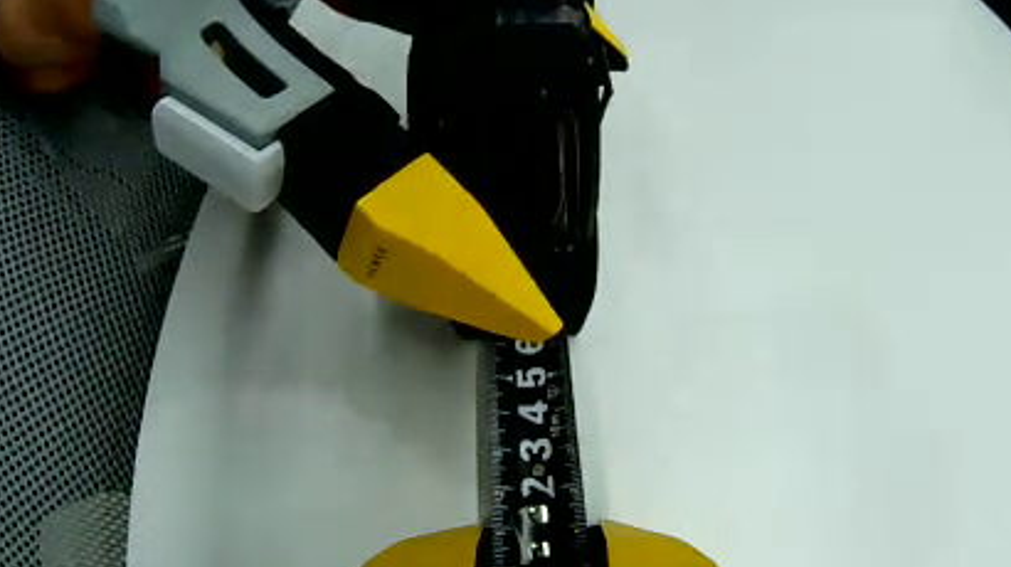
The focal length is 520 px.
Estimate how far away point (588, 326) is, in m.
0.158
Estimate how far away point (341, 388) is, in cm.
15.1
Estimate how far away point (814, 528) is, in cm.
12.0
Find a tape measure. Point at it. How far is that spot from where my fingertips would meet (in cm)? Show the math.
Where the fingertips would meet: at (556, 505), depth ≈ 12.5 cm
Tape measure: at (531, 484), depth ≈ 11.3 cm
Forward = object depth - fingertip depth = 11.3 - 12.5 = -1.2 cm
Right of the fingertips ≈ -0.6 cm
Down from the fingertips ≈ -1.1 cm
Total distance = sqrt(forward^2 + right^2 + down^2) = sqrt((-1.2)^2 + (-0.6)^2 + (-1.1)^2) = 1.7 cm
